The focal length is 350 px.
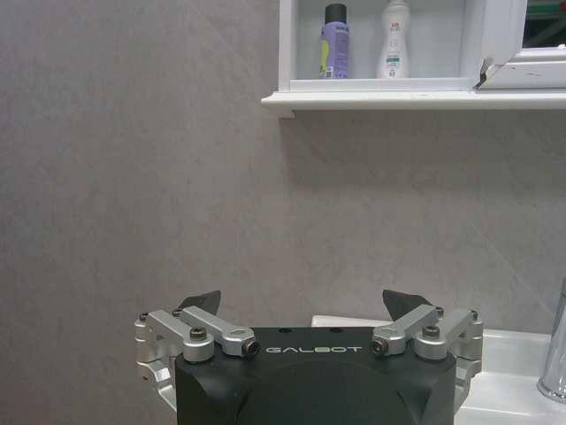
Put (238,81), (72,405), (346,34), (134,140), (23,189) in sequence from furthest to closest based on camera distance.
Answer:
1. (72,405)
2. (23,189)
3. (134,140)
4. (238,81)
5. (346,34)

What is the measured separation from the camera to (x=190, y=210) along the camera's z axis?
68.9cm

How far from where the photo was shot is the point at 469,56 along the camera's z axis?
20.26 inches

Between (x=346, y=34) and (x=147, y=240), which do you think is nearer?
(x=346, y=34)

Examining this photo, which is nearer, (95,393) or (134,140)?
(134,140)

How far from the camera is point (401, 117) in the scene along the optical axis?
0.594 meters

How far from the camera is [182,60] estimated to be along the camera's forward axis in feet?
2.129

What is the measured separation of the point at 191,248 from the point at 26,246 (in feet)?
1.291

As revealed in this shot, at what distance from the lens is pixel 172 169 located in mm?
683

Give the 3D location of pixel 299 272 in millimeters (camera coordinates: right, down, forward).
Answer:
(27, 104, 667)

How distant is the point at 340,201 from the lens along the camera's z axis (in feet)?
2.076

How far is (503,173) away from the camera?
578mm

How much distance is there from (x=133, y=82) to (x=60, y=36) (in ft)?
0.593

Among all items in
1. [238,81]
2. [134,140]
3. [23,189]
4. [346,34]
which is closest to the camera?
[346,34]

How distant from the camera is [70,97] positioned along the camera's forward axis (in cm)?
69.7

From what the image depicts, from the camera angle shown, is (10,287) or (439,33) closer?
(439,33)

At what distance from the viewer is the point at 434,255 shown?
2.023 ft

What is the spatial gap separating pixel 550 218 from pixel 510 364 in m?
0.259

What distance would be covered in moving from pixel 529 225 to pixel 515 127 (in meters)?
0.166

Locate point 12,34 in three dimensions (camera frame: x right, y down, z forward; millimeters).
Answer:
(-551, -373, 696)

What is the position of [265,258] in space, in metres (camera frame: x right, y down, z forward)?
(-0.037, 0.079, 0.675)

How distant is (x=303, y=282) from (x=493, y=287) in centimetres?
33.7

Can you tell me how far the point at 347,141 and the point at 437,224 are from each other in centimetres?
21.5
